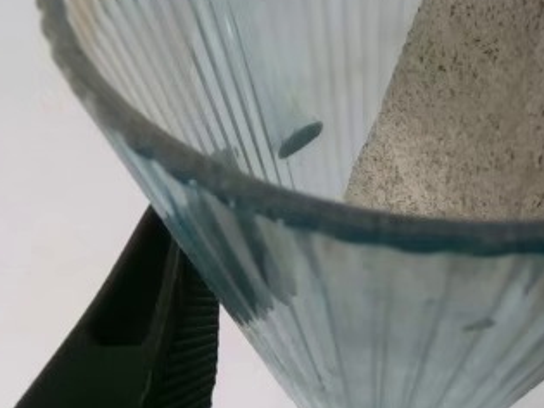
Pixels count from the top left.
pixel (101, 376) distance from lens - 0.077 m.
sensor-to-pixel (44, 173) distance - 0.423 m.
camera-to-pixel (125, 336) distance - 0.086 m.
